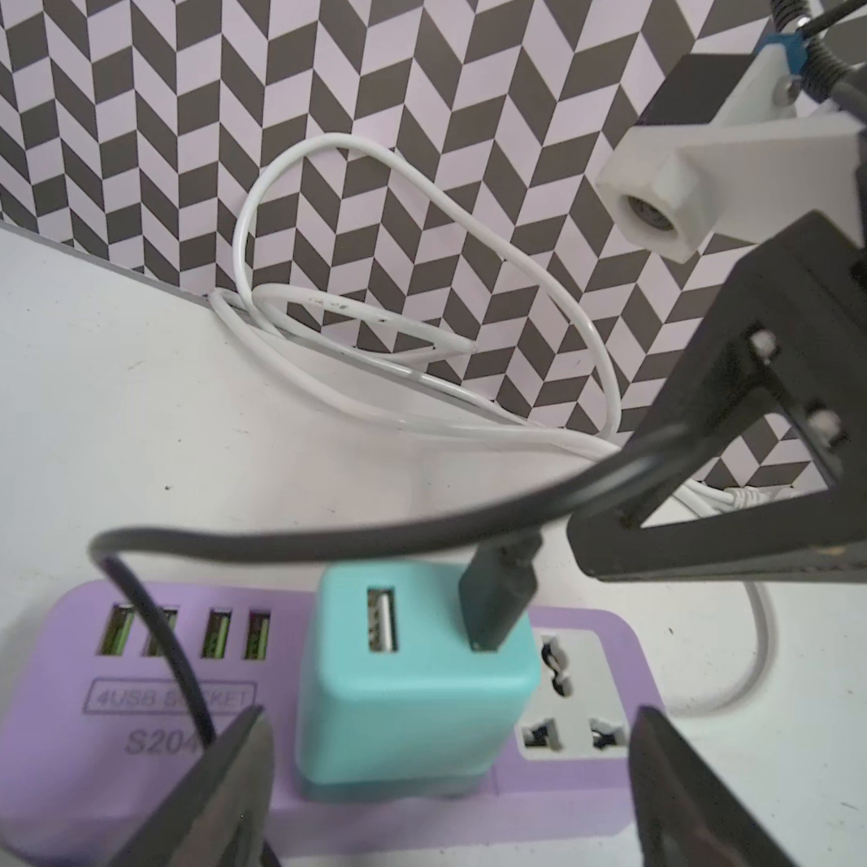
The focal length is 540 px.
Depth estimate for the teal charger at (x=409, y=702), please. Report lengths in inches. 3.8 inches
